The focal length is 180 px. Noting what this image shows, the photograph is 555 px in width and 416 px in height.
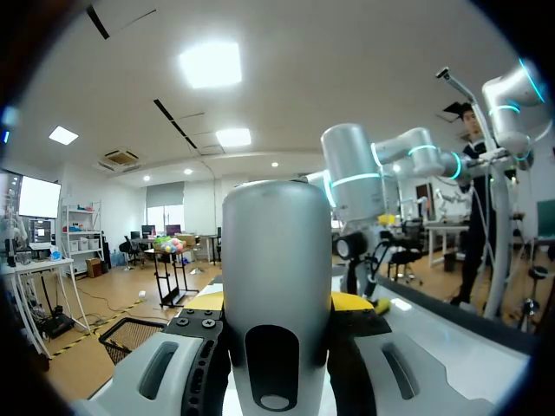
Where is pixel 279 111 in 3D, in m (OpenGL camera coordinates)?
(-0.030, 1.565, -2.475)

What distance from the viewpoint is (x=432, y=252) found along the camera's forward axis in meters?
2.48

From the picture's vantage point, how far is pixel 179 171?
13.667ft

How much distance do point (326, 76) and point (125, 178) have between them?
531.1 cm

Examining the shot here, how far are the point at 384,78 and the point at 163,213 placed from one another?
5.87 meters

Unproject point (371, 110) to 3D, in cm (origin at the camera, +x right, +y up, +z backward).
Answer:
(142.6, 165.3, -232.1)

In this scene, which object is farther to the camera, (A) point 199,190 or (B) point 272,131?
(A) point 199,190

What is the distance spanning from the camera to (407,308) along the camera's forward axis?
317 mm

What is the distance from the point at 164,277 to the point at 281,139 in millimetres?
3130

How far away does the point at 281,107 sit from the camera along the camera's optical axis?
2.36 metres

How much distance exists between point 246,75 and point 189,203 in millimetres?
4087

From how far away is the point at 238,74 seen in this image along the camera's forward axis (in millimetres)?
1537

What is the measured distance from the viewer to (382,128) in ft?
9.41

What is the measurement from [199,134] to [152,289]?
110.78 inches

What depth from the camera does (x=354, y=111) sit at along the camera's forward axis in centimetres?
240.9

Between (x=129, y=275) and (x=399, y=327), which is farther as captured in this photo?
(x=129, y=275)

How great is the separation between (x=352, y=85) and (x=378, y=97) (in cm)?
50.1

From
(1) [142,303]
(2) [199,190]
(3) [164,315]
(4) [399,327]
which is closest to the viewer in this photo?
(4) [399,327]

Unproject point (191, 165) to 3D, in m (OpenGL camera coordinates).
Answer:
(-2.177, 1.191, -3.933)

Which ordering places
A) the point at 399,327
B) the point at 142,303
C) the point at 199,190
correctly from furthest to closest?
the point at 199,190
the point at 142,303
the point at 399,327

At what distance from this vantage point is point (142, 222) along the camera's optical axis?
177.57 inches

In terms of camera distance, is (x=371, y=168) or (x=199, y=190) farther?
(x=199, y=190)

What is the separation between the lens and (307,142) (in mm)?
3633
